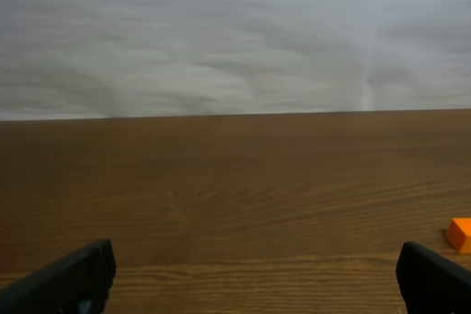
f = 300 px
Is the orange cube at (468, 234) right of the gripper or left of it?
Right for the orange cube at (468, 234).
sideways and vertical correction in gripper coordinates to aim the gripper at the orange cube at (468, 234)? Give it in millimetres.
Go 211 millimetres right and 136 millimetres down.
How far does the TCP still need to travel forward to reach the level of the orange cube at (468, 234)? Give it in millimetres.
Still 173 millimetres.
